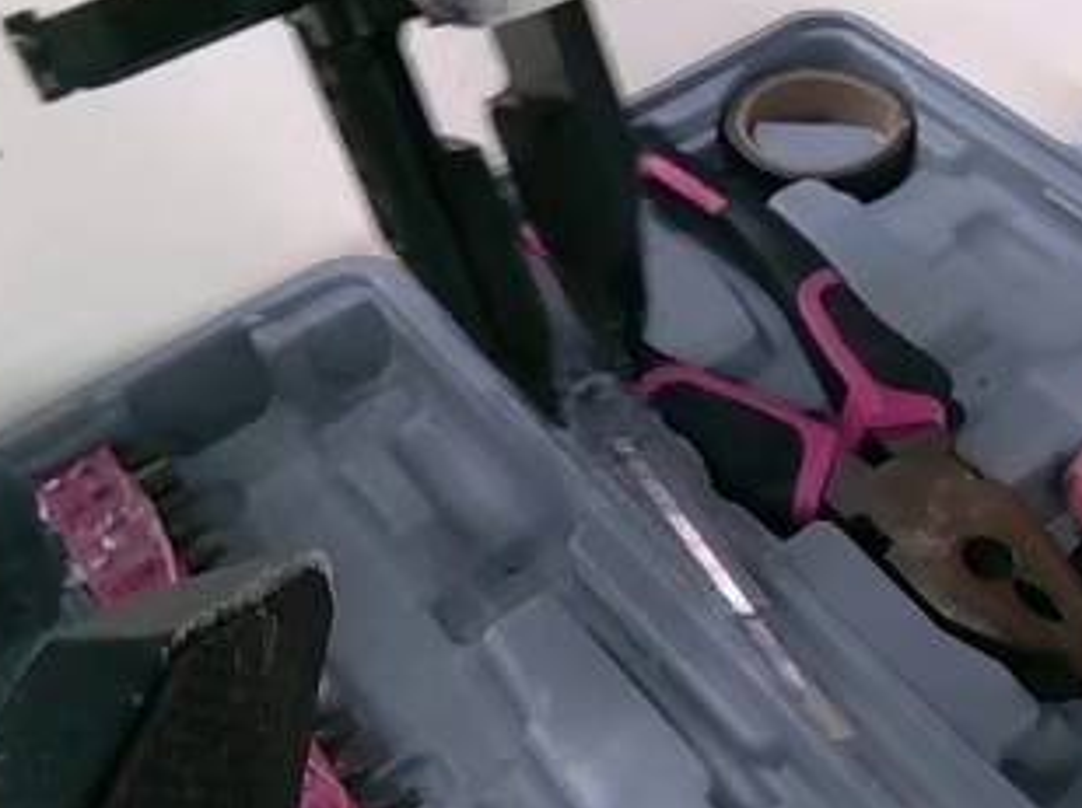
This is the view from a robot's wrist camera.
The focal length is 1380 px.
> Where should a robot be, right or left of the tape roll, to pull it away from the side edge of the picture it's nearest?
Left
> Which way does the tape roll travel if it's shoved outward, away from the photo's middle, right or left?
Right
